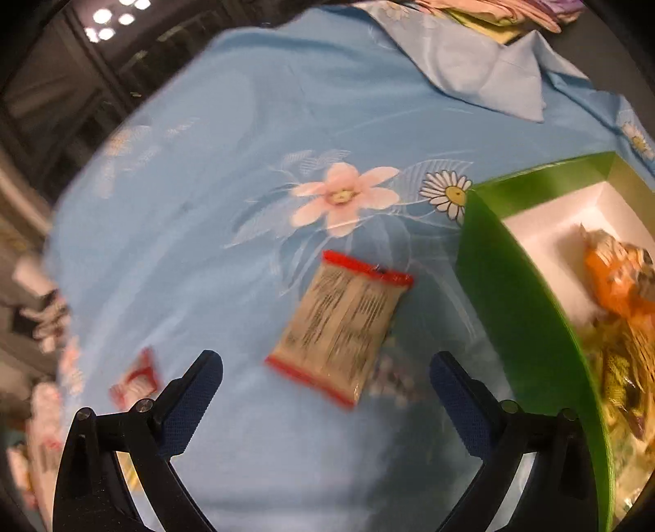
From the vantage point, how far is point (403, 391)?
0.134m

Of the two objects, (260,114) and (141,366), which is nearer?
(141,366)

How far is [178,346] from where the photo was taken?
0.215 meters

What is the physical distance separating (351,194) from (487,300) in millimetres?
156

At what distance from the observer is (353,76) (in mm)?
302

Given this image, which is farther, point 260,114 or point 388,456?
point 260,114

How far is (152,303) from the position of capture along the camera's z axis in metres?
0.262

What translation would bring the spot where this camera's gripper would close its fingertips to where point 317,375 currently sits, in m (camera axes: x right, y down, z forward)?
(-0.007, 0.024, 0.021)

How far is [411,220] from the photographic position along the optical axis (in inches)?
7.48

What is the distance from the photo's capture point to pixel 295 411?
150 millimetres

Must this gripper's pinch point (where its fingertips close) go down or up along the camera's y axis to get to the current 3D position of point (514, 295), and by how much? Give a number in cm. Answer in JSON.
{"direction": "up", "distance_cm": 3.0}

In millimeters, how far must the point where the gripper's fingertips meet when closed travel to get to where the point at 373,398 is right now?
45

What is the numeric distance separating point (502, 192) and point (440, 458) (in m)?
0.149

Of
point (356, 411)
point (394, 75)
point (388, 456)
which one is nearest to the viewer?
point (388, 456)

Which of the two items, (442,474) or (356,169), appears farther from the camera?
(356,169)

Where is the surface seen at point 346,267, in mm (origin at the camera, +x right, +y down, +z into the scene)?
(15, -8, 179)

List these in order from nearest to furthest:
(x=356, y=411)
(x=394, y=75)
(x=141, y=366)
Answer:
(x=356, y=411)
(x=141, y=366)
(x=394, y=75)

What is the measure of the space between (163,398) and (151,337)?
0.749 feet

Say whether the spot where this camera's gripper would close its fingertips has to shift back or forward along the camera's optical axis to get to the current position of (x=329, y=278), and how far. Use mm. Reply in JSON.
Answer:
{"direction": "forward", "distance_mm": 49}

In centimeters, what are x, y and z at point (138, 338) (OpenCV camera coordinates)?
(-23.1, 7.3, 24.3)

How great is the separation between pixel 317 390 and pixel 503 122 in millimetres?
388

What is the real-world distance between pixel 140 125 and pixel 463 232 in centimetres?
52.1

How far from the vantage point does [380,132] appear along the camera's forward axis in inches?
10.74

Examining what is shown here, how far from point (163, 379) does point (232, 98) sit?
0.408 m

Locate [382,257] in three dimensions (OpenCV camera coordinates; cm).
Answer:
(4.2, -1.6, 18.4)

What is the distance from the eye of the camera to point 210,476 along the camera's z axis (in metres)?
0.138

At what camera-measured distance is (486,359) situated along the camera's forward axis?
4.82 inches
